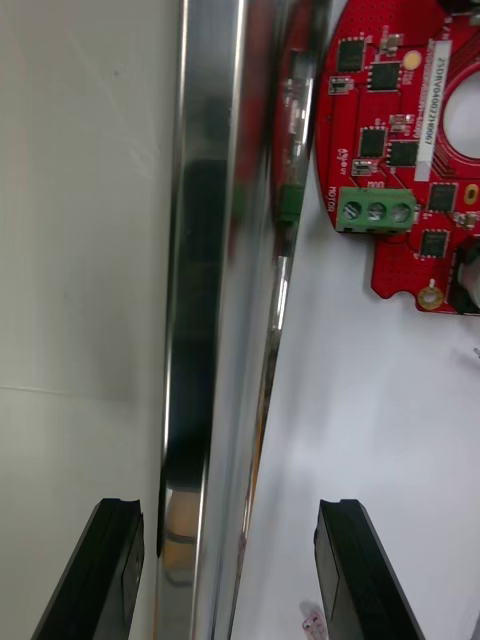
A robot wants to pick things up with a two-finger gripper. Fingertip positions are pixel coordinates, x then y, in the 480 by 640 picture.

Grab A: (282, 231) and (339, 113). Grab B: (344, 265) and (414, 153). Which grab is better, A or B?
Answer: B

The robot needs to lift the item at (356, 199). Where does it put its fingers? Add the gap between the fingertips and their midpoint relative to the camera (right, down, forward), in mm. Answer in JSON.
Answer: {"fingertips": [[360, 276], [377, 137]], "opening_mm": 32, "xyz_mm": [32, -26, 92]}

